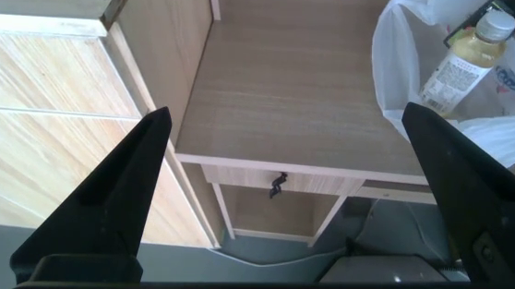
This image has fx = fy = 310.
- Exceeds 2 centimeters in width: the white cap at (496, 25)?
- Yes.
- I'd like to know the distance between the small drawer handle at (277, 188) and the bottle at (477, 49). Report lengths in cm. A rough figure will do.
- Straight line: 34 centimeters.
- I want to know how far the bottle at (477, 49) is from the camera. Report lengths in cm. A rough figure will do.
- Depth: 40 centimeters.
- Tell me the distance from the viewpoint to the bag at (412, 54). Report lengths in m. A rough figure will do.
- Somewhere near 0.50 meters.
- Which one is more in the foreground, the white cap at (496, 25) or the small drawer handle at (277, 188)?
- It looks like the white cap is nearer.
